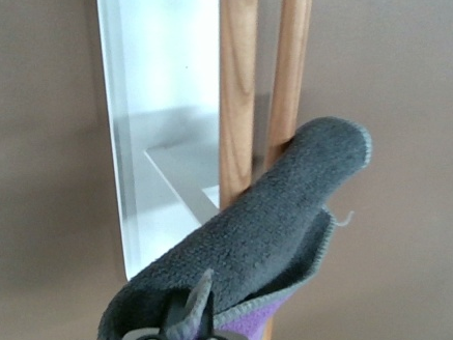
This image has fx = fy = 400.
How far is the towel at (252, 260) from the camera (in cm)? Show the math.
True size ≈ 5.3 cm
Edge pixels: (213, 217), (287, 299)
Size in the image = √((287 − 213)² + (299 − 217)²) = 110 px
Distance = focal length × true size / size in the image = 400 × 5.3 / 110 = 19.3 cm
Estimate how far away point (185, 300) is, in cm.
15.5
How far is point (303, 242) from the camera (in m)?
0.20
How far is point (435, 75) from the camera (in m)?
0.39
